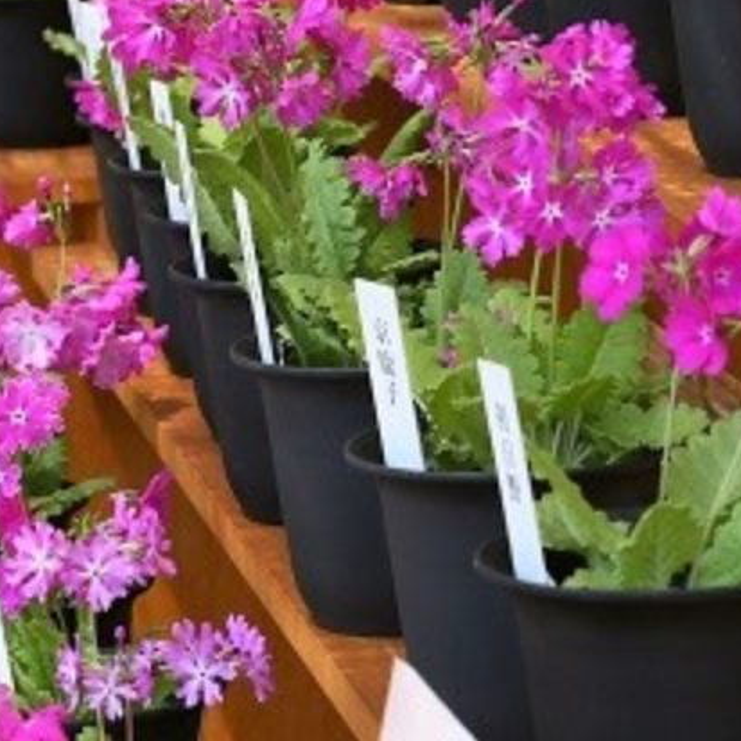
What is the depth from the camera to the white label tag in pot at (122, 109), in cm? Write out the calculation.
Edge pixels: (107, 49), (133, 170)
Real size across the view ≈ 9.9 cm
Size in the image = √((133 − 107)² + (170 − 49)²) = 124 px
Focal length ≈ 3810 px
Depth = focal length × real size ÷ size in the image = 3810 × 9.9 ÷ 124 = 304.2 cm
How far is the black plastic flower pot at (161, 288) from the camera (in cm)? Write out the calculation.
Edge pixels: (153, 172), (177, 375)
Real size across the view ≈ 16.3 cm
Size in the image = √((177 − 153)² + (375 − 172)²) = 204 px
Depth = focal length × real size ÷ size in the image = 3810 × 16.3 ÷ 204 = 304.4 cm
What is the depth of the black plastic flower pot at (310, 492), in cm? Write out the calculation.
Edge pixels: (304, 366), (368, 638)
Real size across the view ≈ 17.4 cm
Size in the image = √((368 − 304)² + (638 − 366)²) = 279 px
Depth = focal length × real size ÷ size in the image = 3810 × 17.4 ÷ 279 = 237.6 cm
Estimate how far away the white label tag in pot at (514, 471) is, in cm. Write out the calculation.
Edge pixels: (491, 360), (535, 585)
Real size across the view ≈ 11.5 cm
Size in the image = √((535 − 491)² + (585 − 360)²) = 229 px
Depth = focal length × real size ÷ size in the image = 3810 × 11.5 ÷ 229 = 191.3 cm
